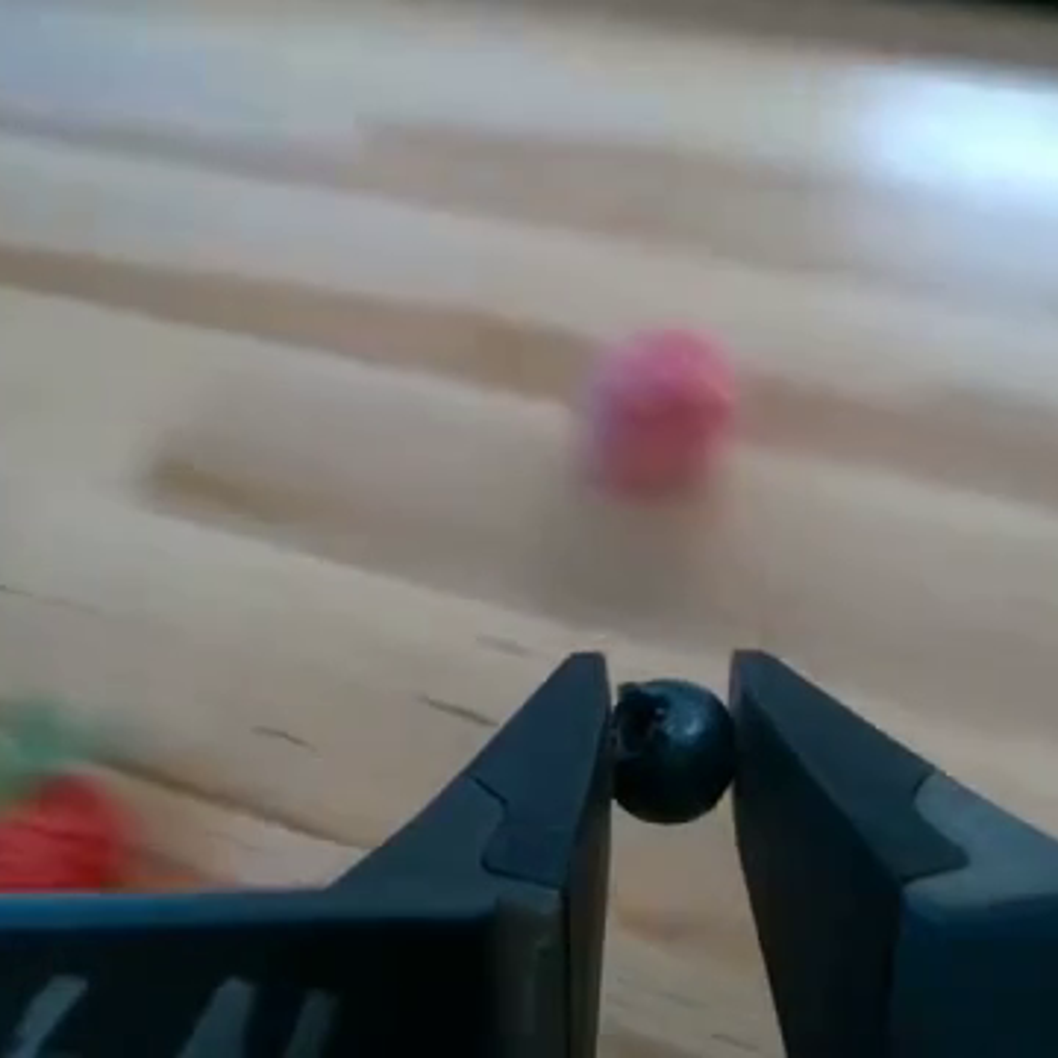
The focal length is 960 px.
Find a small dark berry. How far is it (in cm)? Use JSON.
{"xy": [662, 756], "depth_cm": 9.7}
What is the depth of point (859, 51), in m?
0.235
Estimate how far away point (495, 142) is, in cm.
22.8
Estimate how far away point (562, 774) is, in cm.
7.5
